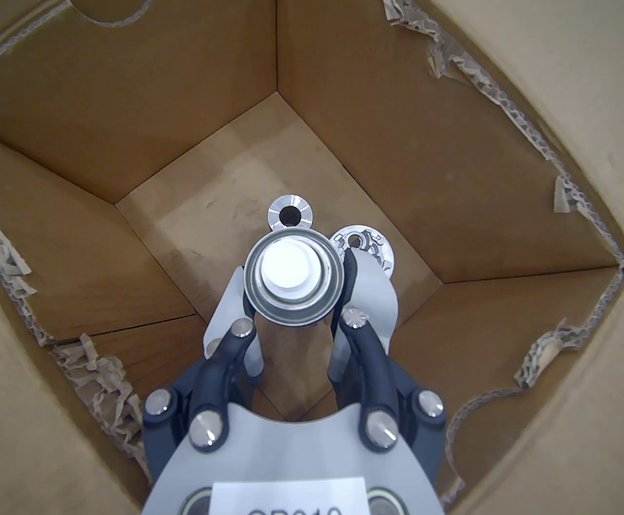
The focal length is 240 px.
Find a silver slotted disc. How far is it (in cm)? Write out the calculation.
Pixel: (364, 238)
Edges: (334, 234), (393, 257)
Apparent size = √((393 - 334)² + (257 - 234)²) = 63 px
True size ≈ 6.6 cm
Distance = focal length × true size / apparent size = 240 × 6.6 / 63 = 25.1 cm
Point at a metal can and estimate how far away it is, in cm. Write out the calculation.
Pixel: (293, 276)
Edges: (243, 277), (343, 277)
Apparent size = 343 - 243 = 100 px
True size ≈ 4.1 cm
Distance = focal length × true size / apparent size = 240 × 4.1 / 100 = 9.8 cm
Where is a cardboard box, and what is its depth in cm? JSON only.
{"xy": [154, 128], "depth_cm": 18.6}
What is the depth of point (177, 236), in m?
0.24
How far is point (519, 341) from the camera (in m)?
0.13
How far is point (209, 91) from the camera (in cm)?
19.4
